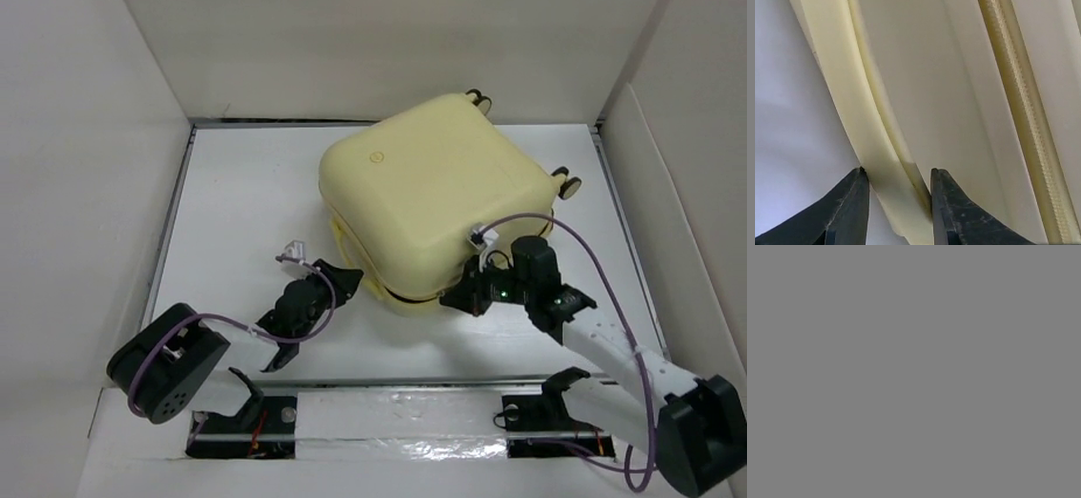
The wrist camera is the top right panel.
Between the pale yellow handle strip near column 855, row 101 and the zipper near column 1007, row 63, what's closest to the camera? Tell me briefly.
The nearer one is the pale yellow handle strip.
Check which of the spot at column 887, row 171 and the spot at column 853, row 26 is farther from the camera. Tell me briefly.
The spot at column 887, row 171 is deeper.
Which of the spot at column 1007, row 202 and the spot at column 1039, row 31 is at the greater distance from the camera? Tell me briefly.
That's the spot at column 1007, row 202.
For this photo, is the spot at column 891, row 140 or the spot at column 967, row 227 closer to the camera? Tell me briefly.
It's the spot at column 967, row 227.
